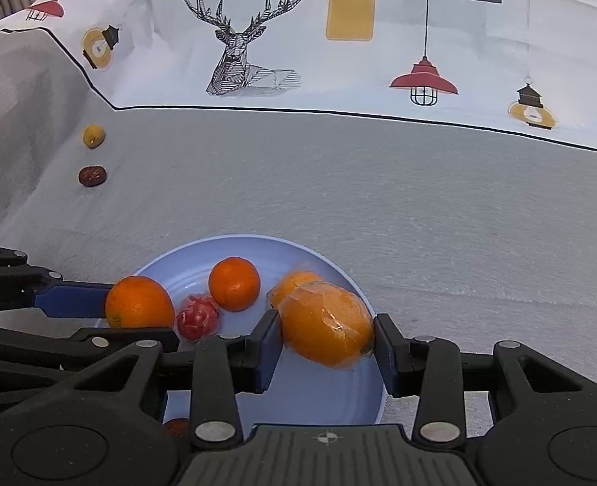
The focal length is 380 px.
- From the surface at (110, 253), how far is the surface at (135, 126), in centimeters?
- 20.4 cm
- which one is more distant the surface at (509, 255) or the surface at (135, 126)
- The surface at (135, 126)
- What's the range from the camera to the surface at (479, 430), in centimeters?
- 18.4 cm
